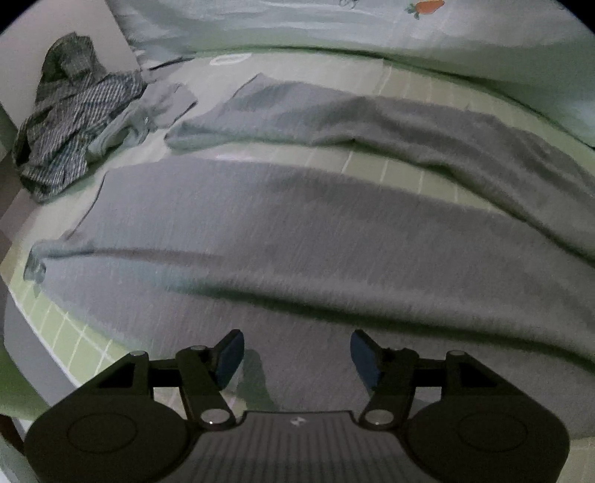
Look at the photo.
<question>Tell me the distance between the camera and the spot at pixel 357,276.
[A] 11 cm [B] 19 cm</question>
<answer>B</answer>
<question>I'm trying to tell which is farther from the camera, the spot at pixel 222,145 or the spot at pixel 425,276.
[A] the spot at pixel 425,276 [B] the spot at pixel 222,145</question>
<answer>B</answer>
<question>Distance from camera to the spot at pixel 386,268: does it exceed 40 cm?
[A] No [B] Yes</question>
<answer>A</answer>
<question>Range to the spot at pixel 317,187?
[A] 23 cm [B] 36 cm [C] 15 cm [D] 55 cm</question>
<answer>A</answer>
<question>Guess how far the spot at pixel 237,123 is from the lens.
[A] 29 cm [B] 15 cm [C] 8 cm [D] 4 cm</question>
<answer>A</answer>
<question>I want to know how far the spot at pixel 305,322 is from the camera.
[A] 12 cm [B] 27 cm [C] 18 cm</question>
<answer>C</answer>
